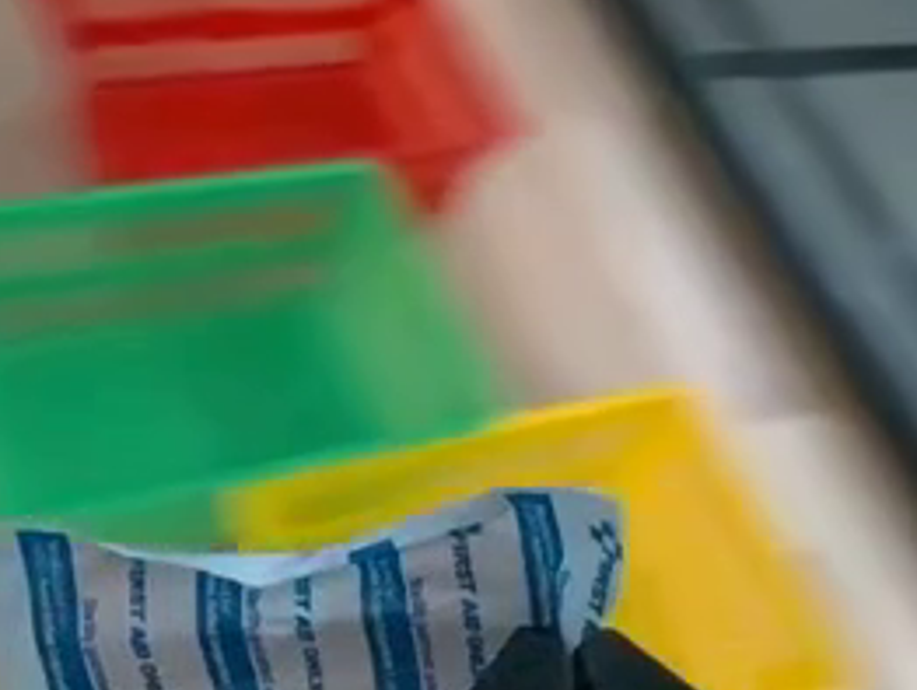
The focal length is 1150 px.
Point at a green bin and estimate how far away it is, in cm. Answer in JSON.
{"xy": [190, 337], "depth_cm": 39.8}
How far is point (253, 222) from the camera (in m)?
0.382
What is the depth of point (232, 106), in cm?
45.6
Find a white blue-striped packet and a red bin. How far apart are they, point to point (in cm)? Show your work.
White blue-striped packet: pixel (229, 681), depth ≈ 12.3 cm
Red bin: pixel (260, 57), depth ≈ 46.5 cm
Difference in the image plane ≈ 21.0 cm
Depth difference = 46.5 - 12.3 = 34.2 cm
Straight-line distance = √(difference in the image plane² + depth difference²) = √(21.0² + 34.2²) = 40.1 cm
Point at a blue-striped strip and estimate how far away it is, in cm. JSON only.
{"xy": [57, 625], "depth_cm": 12.2}
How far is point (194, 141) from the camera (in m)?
0.443
